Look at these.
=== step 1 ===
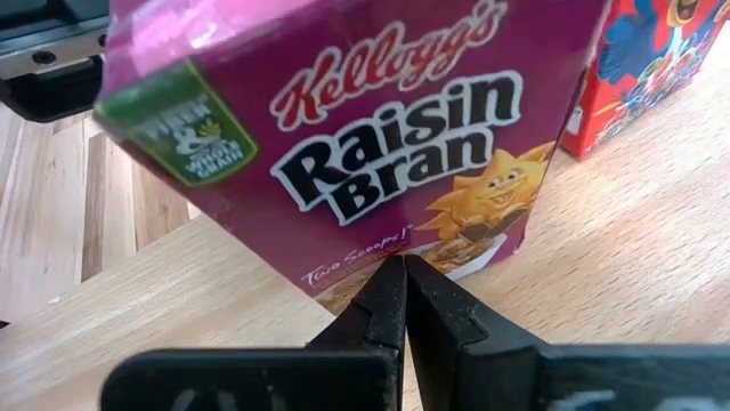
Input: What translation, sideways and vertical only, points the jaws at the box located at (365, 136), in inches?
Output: 0.5in left, 1.7in up.
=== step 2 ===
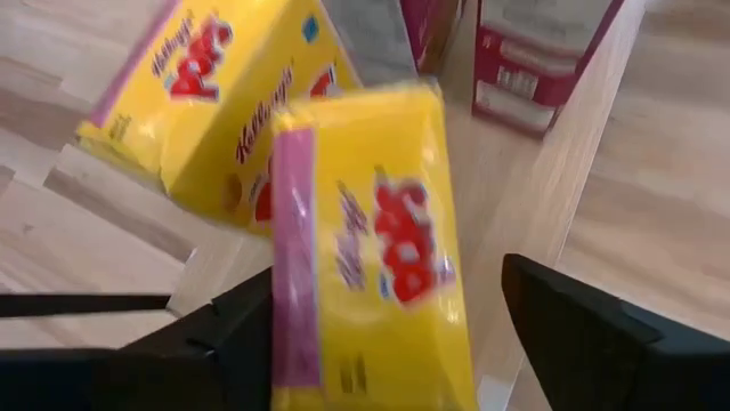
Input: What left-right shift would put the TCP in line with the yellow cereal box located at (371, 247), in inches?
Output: 0.4in left.
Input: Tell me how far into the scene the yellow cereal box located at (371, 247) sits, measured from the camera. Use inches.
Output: Approx. 2.9in.
